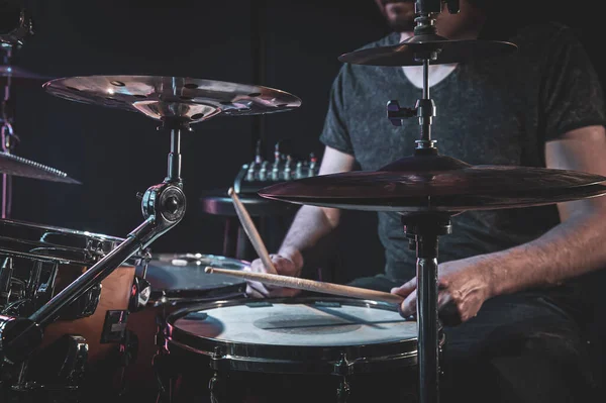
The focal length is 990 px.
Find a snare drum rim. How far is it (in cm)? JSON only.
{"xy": [291, 354], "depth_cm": 126.7}
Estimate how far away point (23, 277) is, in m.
1.349
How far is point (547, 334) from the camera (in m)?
1.539
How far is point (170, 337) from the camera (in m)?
1.379
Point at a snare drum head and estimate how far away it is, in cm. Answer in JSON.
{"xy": [300, 323], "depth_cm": 146.7}
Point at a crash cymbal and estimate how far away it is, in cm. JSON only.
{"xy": [173, 96], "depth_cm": 129.2}
